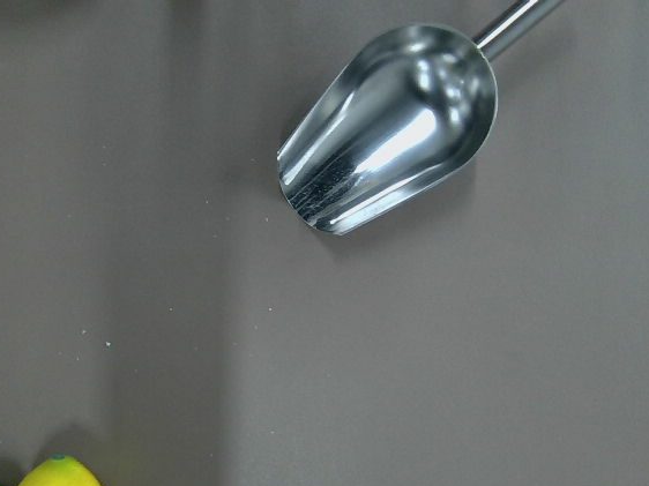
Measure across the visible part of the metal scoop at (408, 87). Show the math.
Real span ≈ 9.6 cm
Edges: (365, 47), (476, 150)
Span in the image = sqrt((476 - 365)^2 + (150 - 47)^2) = 151 px
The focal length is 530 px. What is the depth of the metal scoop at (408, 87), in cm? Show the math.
Depth = focal length * real span / span in the image = 530 * 9.6 / 151 = 33.7 cm
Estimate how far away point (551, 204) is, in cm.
36.8
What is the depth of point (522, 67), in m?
0.368
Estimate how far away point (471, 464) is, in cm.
37.3
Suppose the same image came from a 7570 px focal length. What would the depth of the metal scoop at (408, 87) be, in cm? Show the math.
Depth = focal length * real span / span in the image = 7570 * 9.6 / 151 = 481.3 cm
